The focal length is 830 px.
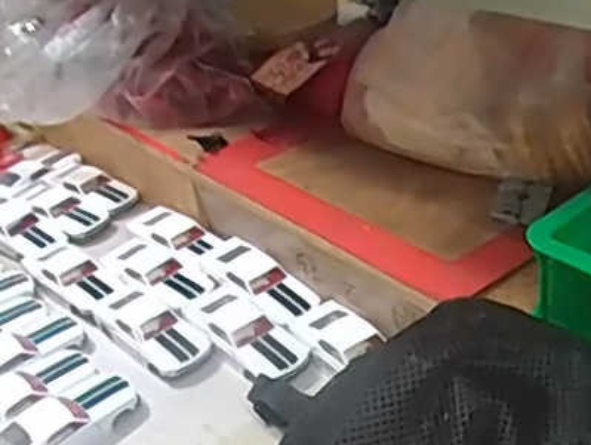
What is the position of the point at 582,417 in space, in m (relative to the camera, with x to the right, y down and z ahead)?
(0.139, 0.094, 0.406)

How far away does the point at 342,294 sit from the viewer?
0.733 metres

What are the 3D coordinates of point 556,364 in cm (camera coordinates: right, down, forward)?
(13.1, 7.1, 42.2)

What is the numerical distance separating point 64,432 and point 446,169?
0.400 metres

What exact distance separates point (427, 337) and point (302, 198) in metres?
0.333

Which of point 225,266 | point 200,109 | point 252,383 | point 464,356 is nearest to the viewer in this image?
point 464,356

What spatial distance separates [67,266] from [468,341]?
1.672 ft

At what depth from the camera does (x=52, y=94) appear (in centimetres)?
89.9

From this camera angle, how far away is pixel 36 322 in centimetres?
75.2

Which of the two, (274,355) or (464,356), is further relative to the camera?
(274,355)

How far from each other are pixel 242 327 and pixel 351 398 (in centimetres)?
31.1

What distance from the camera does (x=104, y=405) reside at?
65.5cm

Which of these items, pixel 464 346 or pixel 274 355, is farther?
pixel 274 355

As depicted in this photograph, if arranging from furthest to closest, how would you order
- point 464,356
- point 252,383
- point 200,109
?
point 200,109 → point 252,383 → point 464,356

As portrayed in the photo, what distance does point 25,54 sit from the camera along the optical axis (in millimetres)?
879

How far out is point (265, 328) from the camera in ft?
2.333

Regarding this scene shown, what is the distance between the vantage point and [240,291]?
754 mm

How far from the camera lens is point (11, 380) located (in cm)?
68.1

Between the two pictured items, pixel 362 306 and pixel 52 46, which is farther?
pixel 52 46

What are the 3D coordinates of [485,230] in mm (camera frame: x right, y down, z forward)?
(156, 7, 690)

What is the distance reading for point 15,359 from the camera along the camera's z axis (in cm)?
70.6

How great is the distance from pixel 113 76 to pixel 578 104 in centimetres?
47.1

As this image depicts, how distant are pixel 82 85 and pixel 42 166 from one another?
0.158 metres
